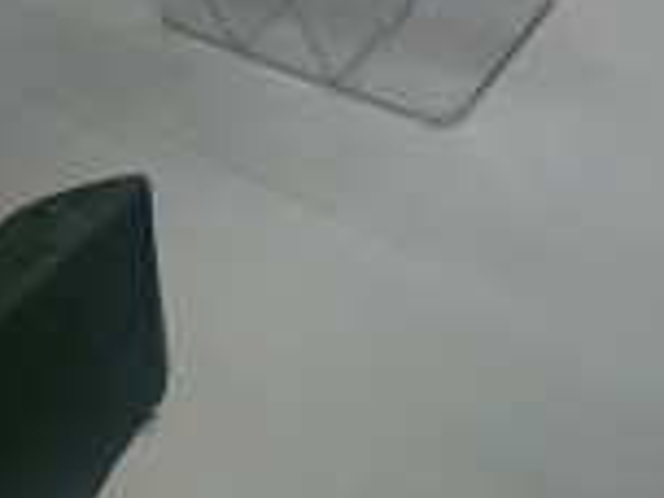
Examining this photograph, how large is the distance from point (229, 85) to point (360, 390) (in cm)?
11.9

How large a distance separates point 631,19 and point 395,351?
0.374 feet

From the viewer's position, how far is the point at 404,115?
26.0 centimetres

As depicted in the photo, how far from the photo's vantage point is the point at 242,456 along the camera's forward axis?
0.718 feet

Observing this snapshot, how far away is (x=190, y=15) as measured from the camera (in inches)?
11.81

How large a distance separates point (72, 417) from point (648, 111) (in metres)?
0.188

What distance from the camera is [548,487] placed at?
0.618ft

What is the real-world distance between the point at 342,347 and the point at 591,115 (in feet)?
0.281

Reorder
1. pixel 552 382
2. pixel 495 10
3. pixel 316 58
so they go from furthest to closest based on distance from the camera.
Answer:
pixel 316 58, pixel 495 10, pixel 552 382

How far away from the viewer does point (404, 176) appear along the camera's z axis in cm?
24.8

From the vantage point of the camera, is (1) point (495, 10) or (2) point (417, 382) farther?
(1) point (495, 10)

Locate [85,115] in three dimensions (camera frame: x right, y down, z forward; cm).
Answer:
(-7.5, -4.2, 30.9)

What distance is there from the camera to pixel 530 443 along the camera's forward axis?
195mm

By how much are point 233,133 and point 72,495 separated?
207 millimetres

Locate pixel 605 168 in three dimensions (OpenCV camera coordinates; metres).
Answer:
(0.067, -0.020, 0.226)

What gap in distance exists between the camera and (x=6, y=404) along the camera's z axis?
7.2cm

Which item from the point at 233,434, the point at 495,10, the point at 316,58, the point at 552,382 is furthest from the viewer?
the point at 316,58

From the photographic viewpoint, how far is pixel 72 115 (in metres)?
0.311

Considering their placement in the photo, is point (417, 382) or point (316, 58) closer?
point (417, 382)

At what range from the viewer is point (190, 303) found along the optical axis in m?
0.249

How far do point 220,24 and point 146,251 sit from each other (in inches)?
8.44

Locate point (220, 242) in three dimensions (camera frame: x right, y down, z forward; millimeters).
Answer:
(-28, -2, 258)

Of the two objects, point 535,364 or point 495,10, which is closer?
point 535,364
